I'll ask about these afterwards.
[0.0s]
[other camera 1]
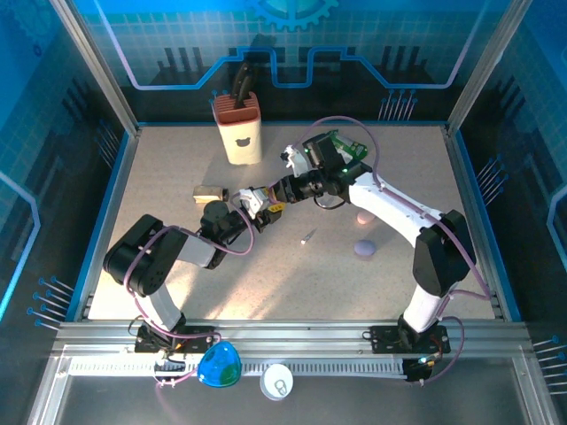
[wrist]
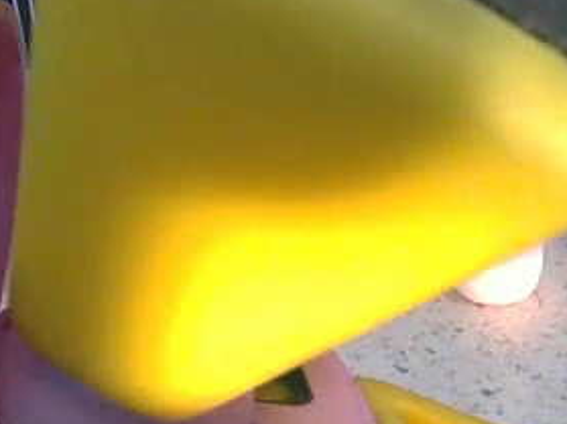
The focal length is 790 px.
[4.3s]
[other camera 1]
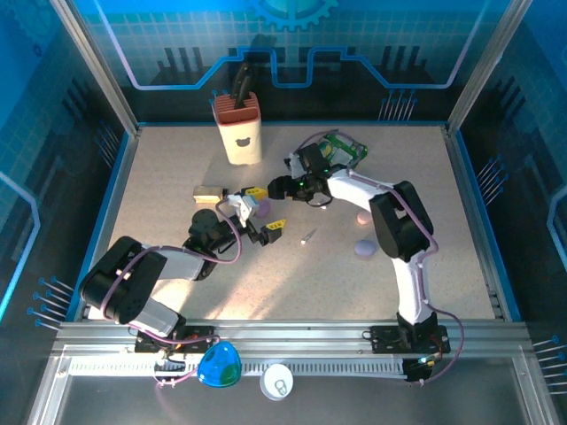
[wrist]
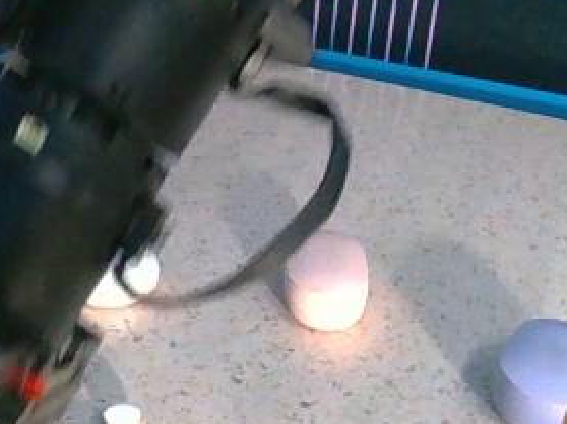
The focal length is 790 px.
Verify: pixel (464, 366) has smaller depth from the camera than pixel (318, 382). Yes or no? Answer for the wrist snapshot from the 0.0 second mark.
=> no
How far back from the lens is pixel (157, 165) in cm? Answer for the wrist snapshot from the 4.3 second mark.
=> 19
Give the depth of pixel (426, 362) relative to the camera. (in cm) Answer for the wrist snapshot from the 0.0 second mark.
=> 33
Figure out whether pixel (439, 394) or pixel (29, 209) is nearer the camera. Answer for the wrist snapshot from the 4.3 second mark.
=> pixel (29, 209)
